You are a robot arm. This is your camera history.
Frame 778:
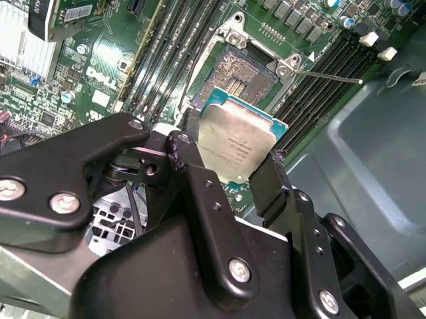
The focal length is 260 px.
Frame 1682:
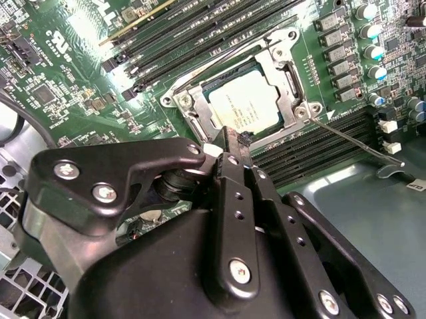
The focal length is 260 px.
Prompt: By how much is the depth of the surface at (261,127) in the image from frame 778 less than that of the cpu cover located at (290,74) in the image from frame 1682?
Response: 36 mm

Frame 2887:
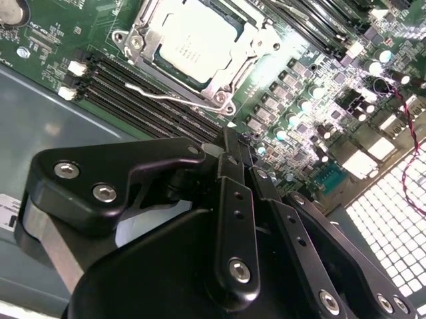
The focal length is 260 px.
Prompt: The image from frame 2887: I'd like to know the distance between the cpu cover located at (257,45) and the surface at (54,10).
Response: 137 mm

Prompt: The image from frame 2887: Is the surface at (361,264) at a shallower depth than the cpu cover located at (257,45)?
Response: yes

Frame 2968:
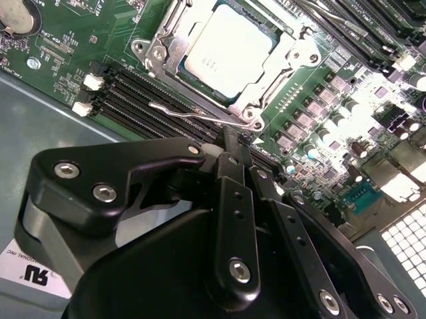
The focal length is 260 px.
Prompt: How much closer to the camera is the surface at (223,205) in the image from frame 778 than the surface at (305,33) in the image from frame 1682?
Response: 88 mm

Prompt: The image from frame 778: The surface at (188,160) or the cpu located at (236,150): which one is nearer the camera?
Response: the surface at (188,160)

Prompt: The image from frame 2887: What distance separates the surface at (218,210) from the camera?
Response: 82 mm

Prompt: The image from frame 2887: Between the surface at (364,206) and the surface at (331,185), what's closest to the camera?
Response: the surface at (364,206)

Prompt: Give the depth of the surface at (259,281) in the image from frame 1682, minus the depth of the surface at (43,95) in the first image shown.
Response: -165 mm

